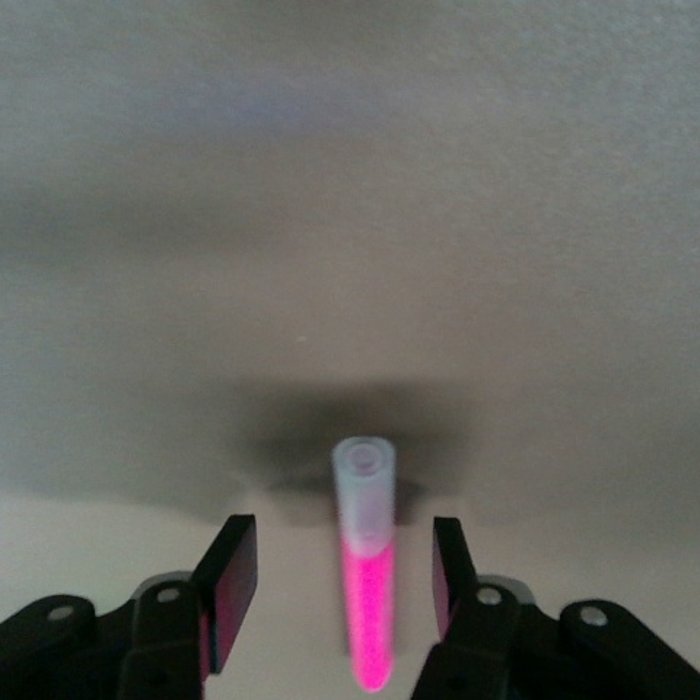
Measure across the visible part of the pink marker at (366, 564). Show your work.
Real size ~ 1.6 cm
Edges: (341, 564), (394, 564)
Apparent size = 394 - 341 = 53 px
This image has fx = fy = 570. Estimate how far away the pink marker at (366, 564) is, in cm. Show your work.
Depth = focal length * real size / apparent size = 570 * 1.6 / 53 = 17.2 cm
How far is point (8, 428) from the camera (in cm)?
15.1
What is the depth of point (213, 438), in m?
0.153
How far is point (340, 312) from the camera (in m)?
0.127
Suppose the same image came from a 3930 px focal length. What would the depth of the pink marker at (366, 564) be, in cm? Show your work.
Depth = focal length * real size / apparent size = 3930 * 1.6 / 53 = 118.6 cm
